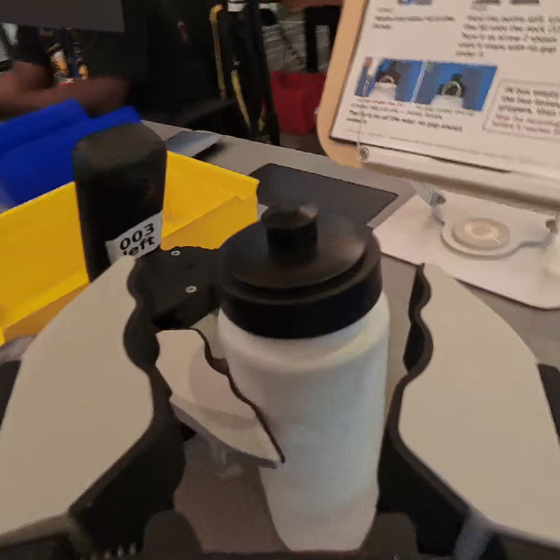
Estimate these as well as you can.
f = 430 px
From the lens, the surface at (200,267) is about 259 mm away.
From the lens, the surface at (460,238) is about 490 mm away.
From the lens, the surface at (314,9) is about 2690 mm away.
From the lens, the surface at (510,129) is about 350 mm away.
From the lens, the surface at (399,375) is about 366 mm away.
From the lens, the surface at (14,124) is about 865 mm away.
